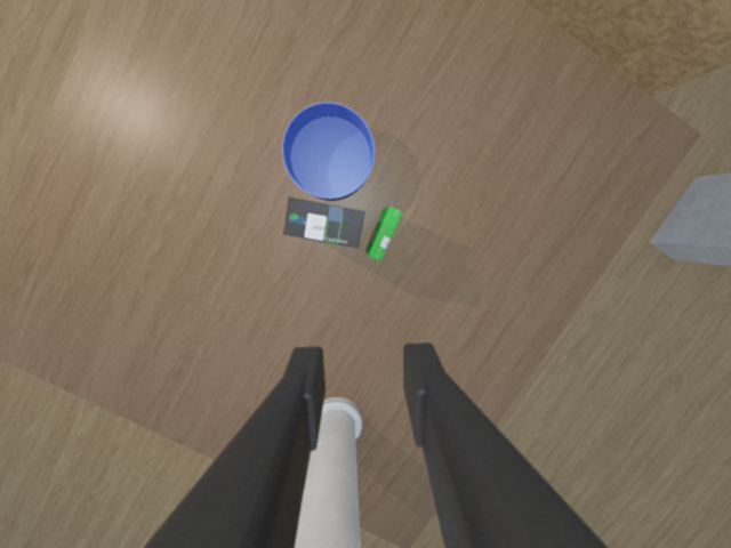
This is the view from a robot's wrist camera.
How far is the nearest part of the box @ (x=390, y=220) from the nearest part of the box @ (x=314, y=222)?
Roughly 2 centimeters
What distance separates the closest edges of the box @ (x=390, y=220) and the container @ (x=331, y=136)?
Roughly 5 centimeters
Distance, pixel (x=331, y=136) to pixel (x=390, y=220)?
Roughly 17 centimeters
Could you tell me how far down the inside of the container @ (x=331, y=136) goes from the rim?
Roughly 5 centimeters
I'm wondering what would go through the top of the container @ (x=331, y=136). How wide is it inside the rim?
Roughly 13 centimeters
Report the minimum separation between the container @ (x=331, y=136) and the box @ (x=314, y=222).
Roughly 1 centimeter
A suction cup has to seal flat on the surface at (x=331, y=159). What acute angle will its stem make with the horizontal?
Roughly 90°
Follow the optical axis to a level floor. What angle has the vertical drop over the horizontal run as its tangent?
Roughly 80°
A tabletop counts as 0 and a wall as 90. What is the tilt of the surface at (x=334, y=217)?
Roughly 0°
